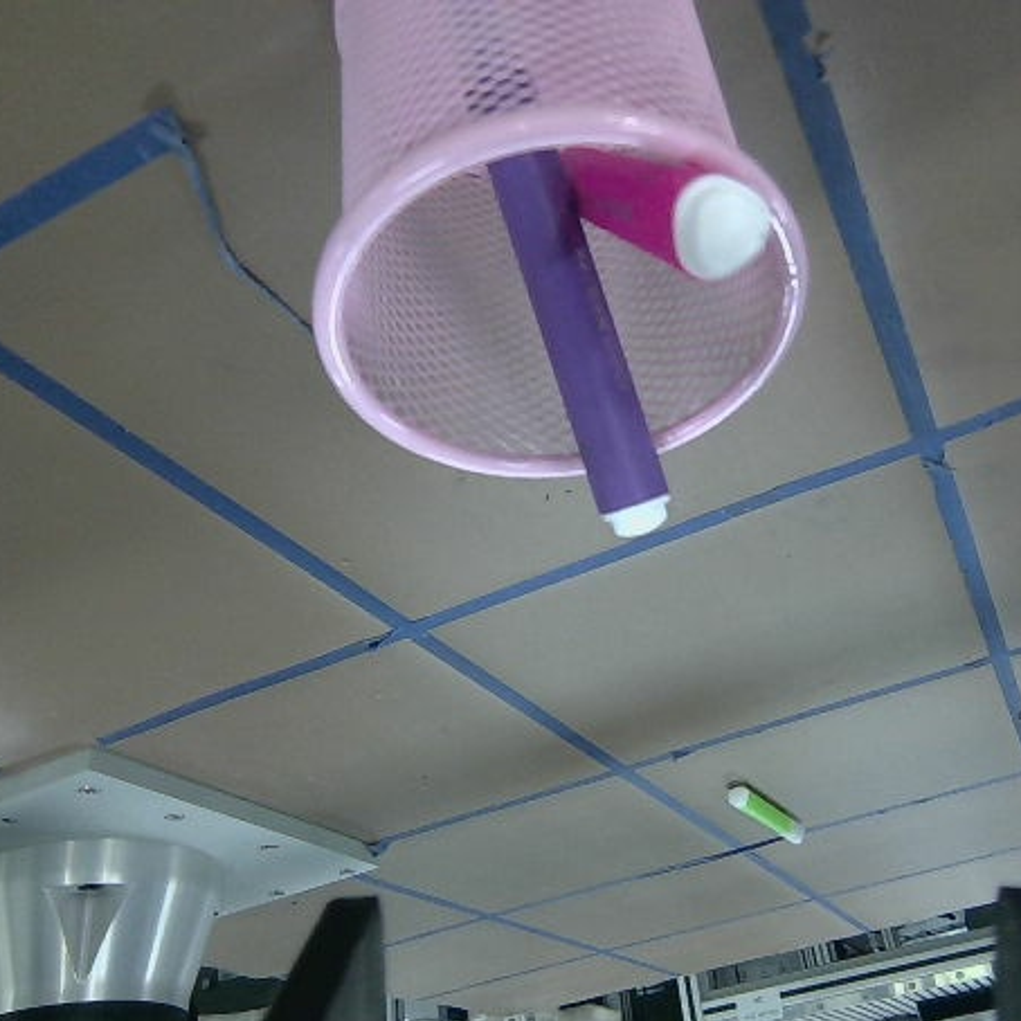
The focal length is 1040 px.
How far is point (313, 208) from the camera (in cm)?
27.8
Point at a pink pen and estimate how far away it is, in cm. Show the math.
Location: (698, 219)
Endpoints: (640, 246), (680, 165)
Apparent size = √((680 - 640)² + (246 - 165)²) = 90 px
Real size ≈ 1.4 cm
Depth = focal length × real size / apparent size = 1040 × 1.4 / 90 = 16.2 cm
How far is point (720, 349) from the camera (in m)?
0.216
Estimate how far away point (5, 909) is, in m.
0.589
